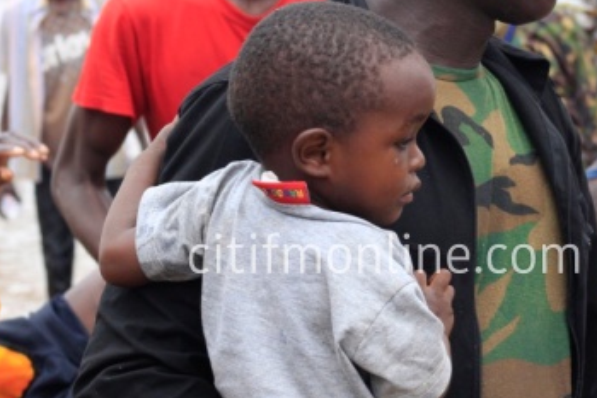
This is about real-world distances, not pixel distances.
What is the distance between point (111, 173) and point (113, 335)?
15.1 ft

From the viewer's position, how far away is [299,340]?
201 cm

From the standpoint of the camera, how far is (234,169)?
2141mm

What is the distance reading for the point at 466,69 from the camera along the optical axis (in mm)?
2410

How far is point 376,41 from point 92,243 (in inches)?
90.7

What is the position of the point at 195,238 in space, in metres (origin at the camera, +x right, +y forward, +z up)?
(-0.13, 2.11, -0.05)

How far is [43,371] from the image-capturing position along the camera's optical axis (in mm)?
4112

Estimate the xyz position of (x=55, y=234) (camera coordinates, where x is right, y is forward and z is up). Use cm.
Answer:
(-103, 724, -15)

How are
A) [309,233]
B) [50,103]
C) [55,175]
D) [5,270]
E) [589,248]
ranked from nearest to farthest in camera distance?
[309,233], [589,248], [55,175], [50,103], [5,270]

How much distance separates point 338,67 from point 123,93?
86.1 inches

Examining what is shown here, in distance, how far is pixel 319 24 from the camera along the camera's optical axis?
6.71 feet

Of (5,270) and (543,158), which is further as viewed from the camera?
(5,270)

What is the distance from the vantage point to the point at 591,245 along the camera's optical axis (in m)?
2.50

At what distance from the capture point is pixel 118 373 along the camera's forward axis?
2.13 m

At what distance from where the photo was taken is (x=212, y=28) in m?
4.16

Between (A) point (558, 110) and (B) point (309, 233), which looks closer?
(B) point (309, 233)

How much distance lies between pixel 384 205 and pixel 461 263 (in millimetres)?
228

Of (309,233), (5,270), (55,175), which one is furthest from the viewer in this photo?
(5,270)

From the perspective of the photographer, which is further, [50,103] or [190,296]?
[50,103]

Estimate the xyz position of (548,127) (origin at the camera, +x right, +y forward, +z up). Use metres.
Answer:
(0.36, 2.43, 0.10)

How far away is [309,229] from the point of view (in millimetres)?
2042

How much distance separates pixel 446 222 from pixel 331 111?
0.29m

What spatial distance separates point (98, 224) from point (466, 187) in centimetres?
205
